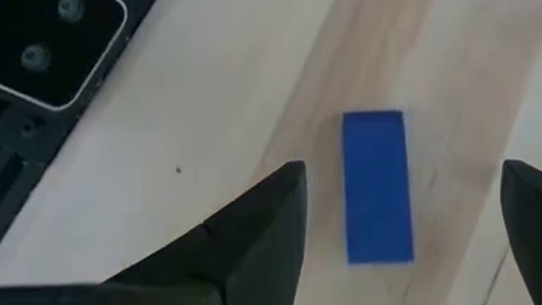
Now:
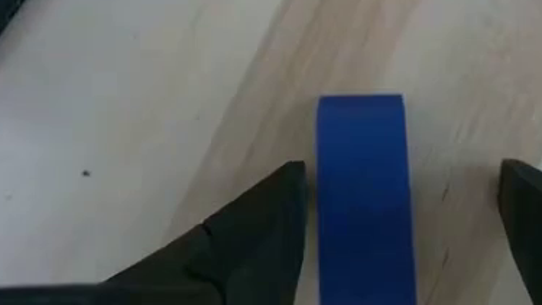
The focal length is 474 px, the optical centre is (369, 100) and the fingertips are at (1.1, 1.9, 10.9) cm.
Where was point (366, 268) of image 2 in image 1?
[379, 231]
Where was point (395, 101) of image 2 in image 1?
[396, 116]
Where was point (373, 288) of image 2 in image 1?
[384, 244]
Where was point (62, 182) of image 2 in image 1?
[162, 177]
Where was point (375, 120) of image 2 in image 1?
[382, 129]
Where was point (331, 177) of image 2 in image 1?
[354, 167]
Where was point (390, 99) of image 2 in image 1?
[393, 114]
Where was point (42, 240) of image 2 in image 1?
[151, 217]
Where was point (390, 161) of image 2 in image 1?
[394, 158]
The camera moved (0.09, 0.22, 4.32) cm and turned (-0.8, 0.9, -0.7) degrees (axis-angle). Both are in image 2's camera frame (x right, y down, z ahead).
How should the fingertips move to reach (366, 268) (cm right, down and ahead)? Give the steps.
Match in image 1: (379, 231)
Lens distortion: small
Without the rotation = (379, 231) rotated by (0.8, -0.9, 0.7) degrees = (370, 224)
Parallax in y = 224 - 268 = -44 px
Pixels from centre = 224 - 100 = 124 px
Depth = (focal length × move down - pixels from centre × move ahead) / parallax = (474 × 0.22 - 124 × 4.32) / (-44) = (104.28 - 535.68) / (-44) = -431.4 / (-44) = 9.8 cm
Right of the camera = (x - centre x) × depth / focal length = (366 - 369) × 9.8 / 474 = -0.1 cm
Down from the camera = (y - centre y) × depth / focal length = (268 - 100) × 9.8 / 474 = 3.5 cm
From the fingertips = (right, down, depth) - fingertips = (-0.1, 3.5, 9.8) - (1.1, 1.9, 10.9) = (-1.2, 1.6, -1.1) cm
Between the fingers? maybe
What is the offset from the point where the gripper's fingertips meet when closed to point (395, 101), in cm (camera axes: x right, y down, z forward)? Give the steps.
Match in image 1: (396, 116)
Lens distortion: small
Without the rotation = (396, 116) rotated by (0.8, -0.9, 0.7) degrees = (388, 110)
Parallax in y = 110 - 101 = 9 px, too small to triangulate
Estimated depth ≈ 10.2 cm
Right of the camera = (x - centre x) × depth / focal length = (395 - 369) × 10.2 / 474 = 0.6 cm
Down from the camera = (y - centre y) × depth / focal length = (101 - 100) × 10.2 / 474 = 0.0 cm
From the fingertips = (right, down, depth) - fingertips = (0.6, 0.0, 10.2) - (1.1, 1.9, 10.9) = (-0.5, -1.9, -0.7) cm
Between the fingers? no
